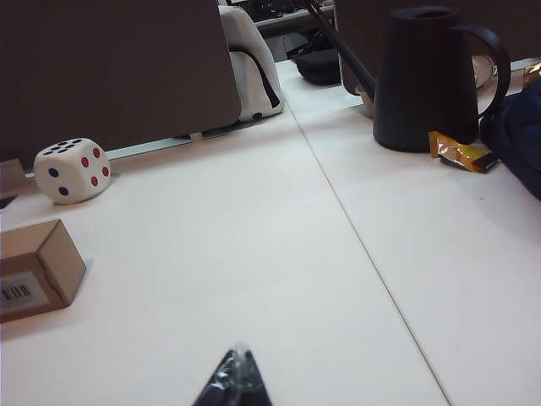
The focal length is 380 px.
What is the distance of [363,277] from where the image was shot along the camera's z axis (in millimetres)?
335

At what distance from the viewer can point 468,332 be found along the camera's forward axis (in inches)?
10.47

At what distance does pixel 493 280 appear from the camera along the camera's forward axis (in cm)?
30.4

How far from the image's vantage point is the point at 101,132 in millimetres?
722

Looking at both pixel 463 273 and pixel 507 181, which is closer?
pixel 463 273

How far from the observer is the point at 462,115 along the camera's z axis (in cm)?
49.5

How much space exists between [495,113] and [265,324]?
38.4cm

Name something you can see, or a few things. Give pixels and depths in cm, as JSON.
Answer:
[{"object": "wrapper", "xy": [461, 151], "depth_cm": 47.1}, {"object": "white die", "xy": [73, 169], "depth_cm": 57.3}, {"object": "black kettle", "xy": [431, 76], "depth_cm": 47.8}]

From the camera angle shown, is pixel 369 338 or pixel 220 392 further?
pixel 369 338

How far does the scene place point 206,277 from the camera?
0.378m

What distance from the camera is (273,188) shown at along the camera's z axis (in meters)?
0.518

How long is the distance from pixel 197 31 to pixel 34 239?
1.464 ft

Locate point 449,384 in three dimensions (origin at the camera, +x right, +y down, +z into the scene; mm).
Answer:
(107, 112, 237)

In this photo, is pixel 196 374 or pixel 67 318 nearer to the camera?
pixel 196 374

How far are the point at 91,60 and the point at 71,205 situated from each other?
253 mm

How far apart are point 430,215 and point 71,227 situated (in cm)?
46.2

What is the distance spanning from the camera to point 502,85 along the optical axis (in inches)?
17.44

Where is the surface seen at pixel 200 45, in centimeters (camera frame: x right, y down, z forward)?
(-12.9, -27.1, 66.9)
